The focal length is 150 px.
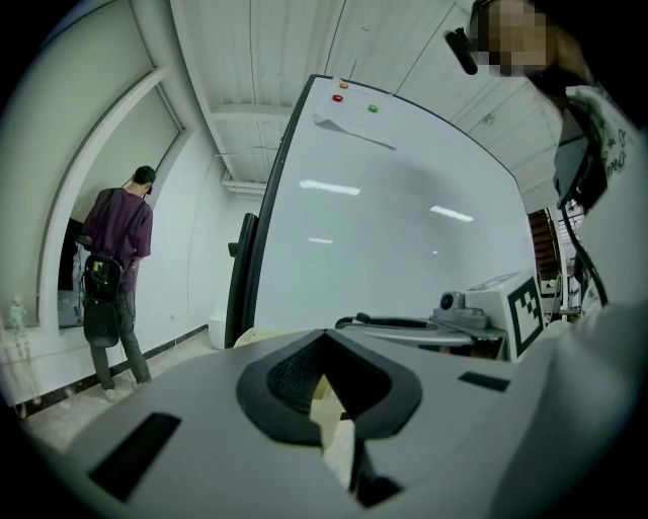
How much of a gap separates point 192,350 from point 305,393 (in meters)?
2.78

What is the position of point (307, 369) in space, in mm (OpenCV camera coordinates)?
(-11, 71, 85)

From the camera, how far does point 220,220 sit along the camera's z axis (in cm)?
276.1

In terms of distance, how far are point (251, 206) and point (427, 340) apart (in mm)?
3690

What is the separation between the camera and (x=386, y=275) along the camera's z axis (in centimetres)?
27.1

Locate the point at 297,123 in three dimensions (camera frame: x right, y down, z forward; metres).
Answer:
(-0.062, -0.306, 0.275)

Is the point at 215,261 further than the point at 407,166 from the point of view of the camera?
Yes

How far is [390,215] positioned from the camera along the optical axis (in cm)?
28.1

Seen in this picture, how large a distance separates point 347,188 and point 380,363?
28.1 centimetres

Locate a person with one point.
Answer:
(126, 225)

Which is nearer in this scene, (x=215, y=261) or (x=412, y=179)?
(x=412, y=179)

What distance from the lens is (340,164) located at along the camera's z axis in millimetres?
278

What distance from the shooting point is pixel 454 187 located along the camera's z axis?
325mm

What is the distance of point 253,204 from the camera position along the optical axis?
3.13m

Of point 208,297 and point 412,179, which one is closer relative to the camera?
point 412,179

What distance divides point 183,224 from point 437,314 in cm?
278.9

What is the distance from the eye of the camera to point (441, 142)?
0.34m

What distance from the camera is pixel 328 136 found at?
28.3 cm
